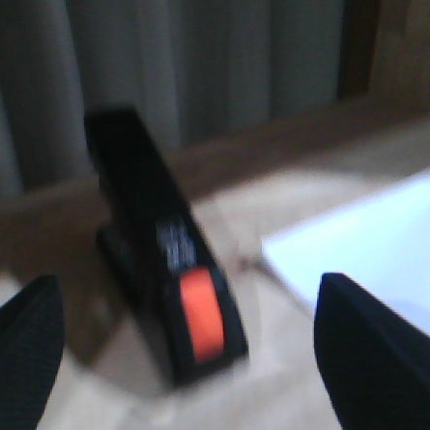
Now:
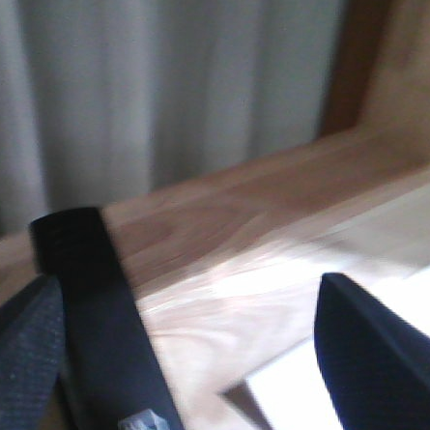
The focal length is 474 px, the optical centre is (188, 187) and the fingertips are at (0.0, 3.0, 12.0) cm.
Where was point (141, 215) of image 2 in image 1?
[175, 162]
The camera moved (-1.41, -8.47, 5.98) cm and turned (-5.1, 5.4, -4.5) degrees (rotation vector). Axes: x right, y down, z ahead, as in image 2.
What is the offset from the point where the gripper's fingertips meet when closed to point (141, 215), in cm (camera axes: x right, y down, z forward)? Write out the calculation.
Match in image 1: (175, 162)
Lens distortion: small
Without the rotation = (175, 162) rotated by (5.1, -5.4, 4.5) degrees = (133, 116)
Parallax in y = 116 - 215 = -99 px
Pixels from centre = 116 - 187 = -71 px
Depth = (focal length * move down - pixels from centre * move ahead) / parallax = (474 * (-8.47) - (-71) * 5.98) / (-99) = (-4014.78 - (-424.58)) / (-99) = -3590.2 / (-99) = 36.3 cm
Right of the camera = (x - centre x) * depth / focal length = (141 - 188) * 36.3 / 474 = -3.6 cm
Down from the camera = (y - centre y) * depth / focal length = (215 - 187) * 36.3 / 474 = 2.1 cm
From the fingertips = (right, down, depth) - fingertips = (-3.6, 2.1, 36.3) - (0.0, 3.0, 12.0) = (-3.6, -0.9, 24.3) cm
Between the fingers? no
